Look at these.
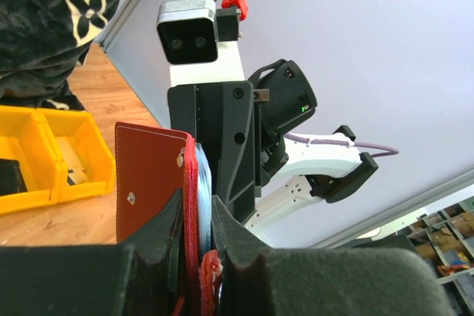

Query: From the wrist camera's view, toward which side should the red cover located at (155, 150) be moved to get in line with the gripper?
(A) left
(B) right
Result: B
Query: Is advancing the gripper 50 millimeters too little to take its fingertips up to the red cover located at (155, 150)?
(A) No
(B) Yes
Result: A
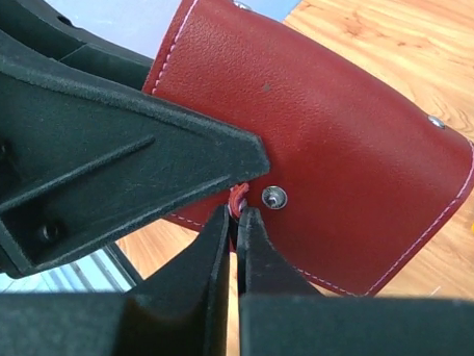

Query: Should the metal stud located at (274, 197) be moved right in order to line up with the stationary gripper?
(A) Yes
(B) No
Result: B
